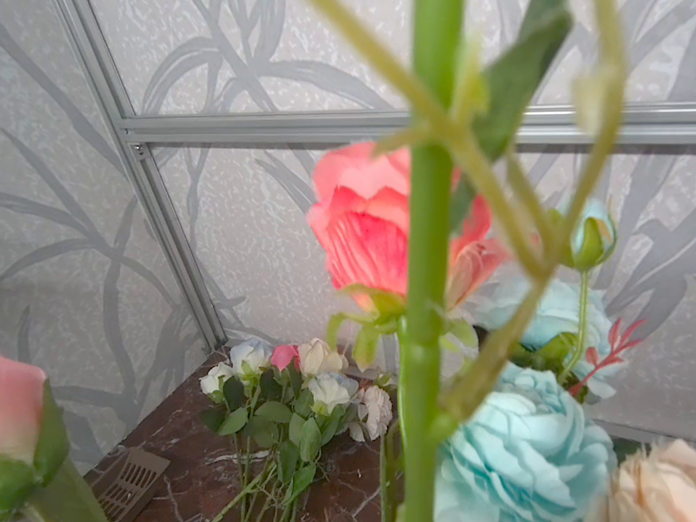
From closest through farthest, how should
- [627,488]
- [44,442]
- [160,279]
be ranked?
[627,488] < [44,442] < [160,279]

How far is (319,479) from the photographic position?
0.604 meters

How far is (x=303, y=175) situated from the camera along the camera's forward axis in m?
0.672

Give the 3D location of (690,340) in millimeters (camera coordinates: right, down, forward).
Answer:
(413, 90, 485)

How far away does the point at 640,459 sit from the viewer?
0.128 metres

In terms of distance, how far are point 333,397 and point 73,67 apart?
0.579 m

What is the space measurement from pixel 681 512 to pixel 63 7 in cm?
84.9

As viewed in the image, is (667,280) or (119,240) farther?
(119,240)

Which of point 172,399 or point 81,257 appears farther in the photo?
point 172,399

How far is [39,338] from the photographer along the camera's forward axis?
717 mm

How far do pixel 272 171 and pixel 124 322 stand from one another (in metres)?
0.367

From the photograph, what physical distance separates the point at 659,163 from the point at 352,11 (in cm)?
36.4

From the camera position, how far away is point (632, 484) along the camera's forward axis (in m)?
0.122

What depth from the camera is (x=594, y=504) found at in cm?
12.7

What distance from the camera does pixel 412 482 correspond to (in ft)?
0.230

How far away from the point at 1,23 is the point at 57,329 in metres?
0.384

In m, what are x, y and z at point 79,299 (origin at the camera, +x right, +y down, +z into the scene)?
(-0.406, 0.060, 0.759)

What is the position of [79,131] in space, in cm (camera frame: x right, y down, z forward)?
(-38.8, -17.4, 74.4)

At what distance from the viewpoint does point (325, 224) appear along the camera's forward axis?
16.8 centimetres

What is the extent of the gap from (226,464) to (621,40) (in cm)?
68.3

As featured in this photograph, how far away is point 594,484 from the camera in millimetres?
137

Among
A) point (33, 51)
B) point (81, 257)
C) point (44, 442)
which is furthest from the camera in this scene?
point (81, 257)

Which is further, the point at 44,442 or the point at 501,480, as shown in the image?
the point at 44,442
